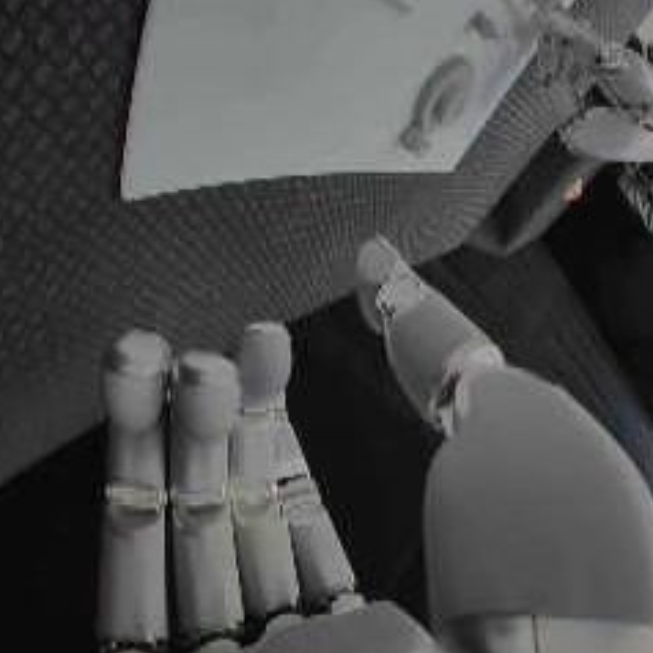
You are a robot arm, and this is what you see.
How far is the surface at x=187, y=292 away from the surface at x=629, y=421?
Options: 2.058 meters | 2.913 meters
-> 2.913 meters
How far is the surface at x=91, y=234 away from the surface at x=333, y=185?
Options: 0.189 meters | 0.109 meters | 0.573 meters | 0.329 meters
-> 0.189 meters
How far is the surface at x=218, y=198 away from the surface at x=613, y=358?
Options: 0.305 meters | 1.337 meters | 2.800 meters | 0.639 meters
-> 2.800 meters
